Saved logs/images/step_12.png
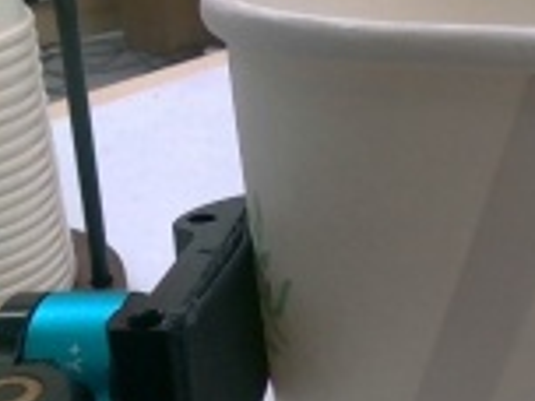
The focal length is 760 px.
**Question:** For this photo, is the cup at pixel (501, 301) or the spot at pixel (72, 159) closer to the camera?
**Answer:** The cup at pixel (501, 301)

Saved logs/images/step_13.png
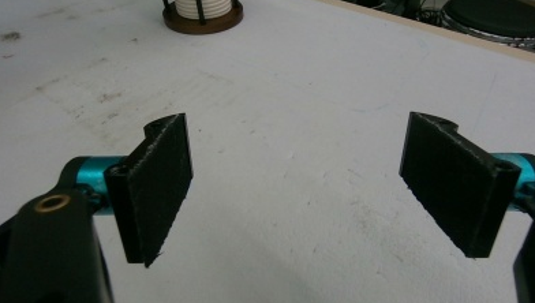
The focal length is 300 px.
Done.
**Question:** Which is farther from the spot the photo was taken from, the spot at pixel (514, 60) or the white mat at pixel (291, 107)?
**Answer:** The spot at pixel (514, 60)

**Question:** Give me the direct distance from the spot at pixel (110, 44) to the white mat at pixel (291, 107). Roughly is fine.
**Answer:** 24 centimeters

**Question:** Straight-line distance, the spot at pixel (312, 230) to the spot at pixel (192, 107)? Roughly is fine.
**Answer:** 15 centimeters

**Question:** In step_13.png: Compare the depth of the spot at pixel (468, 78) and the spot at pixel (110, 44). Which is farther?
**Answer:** The spot at pixel (110, 44)

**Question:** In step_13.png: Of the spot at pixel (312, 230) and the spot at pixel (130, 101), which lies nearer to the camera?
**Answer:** The spot at pixel (312, 230)

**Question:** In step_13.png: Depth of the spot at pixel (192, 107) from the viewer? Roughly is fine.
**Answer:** 27 centimeters

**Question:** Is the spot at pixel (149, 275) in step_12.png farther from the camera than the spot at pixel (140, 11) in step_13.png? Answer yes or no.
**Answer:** No

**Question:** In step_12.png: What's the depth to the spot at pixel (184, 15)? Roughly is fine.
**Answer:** 272 centimeters

